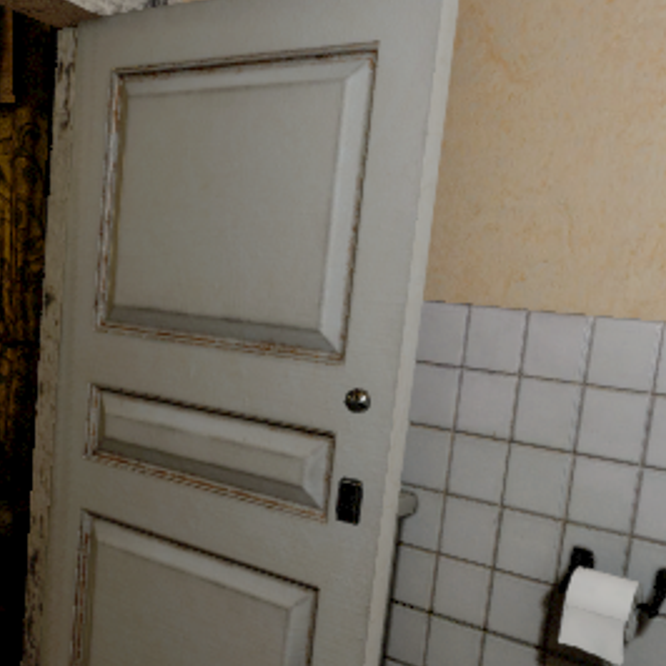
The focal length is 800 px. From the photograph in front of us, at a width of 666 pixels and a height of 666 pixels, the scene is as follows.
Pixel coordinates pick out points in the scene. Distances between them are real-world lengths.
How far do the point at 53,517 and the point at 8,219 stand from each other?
4.72 feet

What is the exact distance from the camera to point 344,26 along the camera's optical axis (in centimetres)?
183

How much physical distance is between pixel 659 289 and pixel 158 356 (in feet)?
4.24

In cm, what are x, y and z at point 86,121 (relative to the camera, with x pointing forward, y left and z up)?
(228, 68, 57)

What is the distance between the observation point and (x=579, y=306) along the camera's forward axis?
2.15 meters

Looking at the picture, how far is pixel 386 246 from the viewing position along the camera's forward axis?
5.74 ft

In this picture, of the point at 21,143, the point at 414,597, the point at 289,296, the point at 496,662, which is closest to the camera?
the point at 289,296

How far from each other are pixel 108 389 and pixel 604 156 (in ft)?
4.80

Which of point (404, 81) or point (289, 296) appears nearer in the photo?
point (404, 81)

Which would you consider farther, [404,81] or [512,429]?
[512,429]

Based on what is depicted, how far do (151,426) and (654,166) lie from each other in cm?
145

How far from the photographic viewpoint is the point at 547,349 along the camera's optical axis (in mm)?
2193

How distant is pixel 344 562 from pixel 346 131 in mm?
960

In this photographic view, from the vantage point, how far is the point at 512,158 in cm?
228

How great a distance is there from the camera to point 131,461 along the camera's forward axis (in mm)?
2178

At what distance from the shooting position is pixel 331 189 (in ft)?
6.01

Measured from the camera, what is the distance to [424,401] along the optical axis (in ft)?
7.82

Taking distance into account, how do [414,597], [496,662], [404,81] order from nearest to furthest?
[404,81] < [496,662] < [414,597]

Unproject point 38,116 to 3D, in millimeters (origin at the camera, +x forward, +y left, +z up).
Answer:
(3145, 1124, 803)

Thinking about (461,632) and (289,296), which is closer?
(289,296)

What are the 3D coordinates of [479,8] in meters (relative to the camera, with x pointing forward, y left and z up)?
(2.35, -0.41, 0.89)

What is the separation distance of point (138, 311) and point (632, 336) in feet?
4.24

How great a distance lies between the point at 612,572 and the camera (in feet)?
6.78
